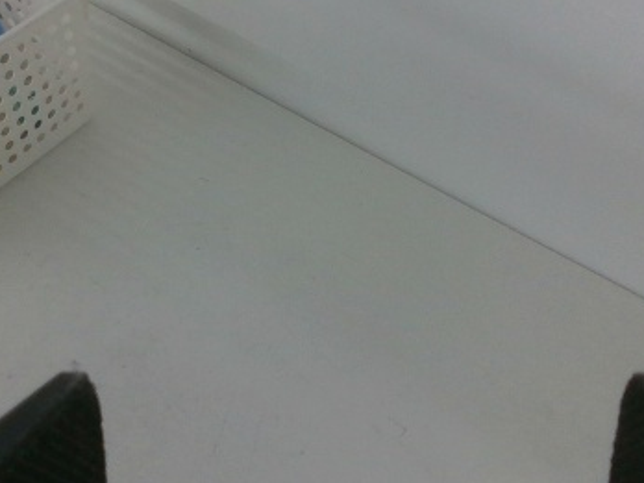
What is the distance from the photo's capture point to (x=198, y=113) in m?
0.776

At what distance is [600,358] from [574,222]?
0.357 feet

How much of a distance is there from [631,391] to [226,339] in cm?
52.3

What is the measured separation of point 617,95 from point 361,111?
0.228 metres

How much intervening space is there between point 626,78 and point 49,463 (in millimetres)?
543

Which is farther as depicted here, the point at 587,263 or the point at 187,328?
the point at 587,263

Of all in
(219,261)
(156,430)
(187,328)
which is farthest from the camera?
(219,261)

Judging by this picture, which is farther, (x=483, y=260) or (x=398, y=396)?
(x=483, y=260)

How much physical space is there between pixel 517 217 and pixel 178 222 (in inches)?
11.21

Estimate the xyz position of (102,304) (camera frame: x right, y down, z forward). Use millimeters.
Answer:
(-166, 48, 630)

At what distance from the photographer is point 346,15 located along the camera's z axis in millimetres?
670

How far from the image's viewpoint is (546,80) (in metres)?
0.603

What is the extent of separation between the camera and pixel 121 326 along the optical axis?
619mm

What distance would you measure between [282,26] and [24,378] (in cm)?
35.8

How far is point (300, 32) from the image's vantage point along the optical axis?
2.337ft

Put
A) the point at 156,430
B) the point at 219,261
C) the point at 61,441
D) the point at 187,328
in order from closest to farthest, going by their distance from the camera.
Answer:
the point at 61,441, the point at 156,430, the point at 187,328, the point at 219,261

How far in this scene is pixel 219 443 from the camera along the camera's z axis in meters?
0.568

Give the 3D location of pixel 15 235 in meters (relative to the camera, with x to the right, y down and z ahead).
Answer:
(-0.244, -0.004, 0.662)

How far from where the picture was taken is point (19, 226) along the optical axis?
668 mm

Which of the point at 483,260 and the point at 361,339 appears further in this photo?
the point at 483,260

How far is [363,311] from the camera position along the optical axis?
2.135 ft

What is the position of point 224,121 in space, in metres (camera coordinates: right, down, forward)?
(-0.090, -0.112, 0.772)

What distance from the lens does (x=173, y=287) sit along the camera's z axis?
64.6 cm
